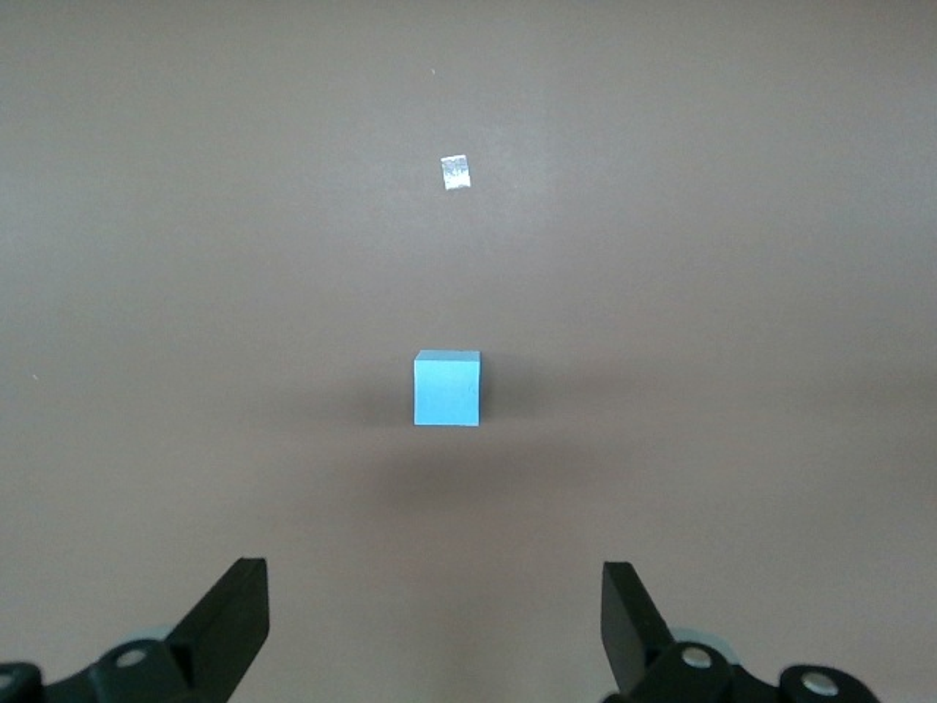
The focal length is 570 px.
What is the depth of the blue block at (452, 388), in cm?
52.5
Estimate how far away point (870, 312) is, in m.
0.565
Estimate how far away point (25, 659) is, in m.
0.647
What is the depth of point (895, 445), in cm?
59.1
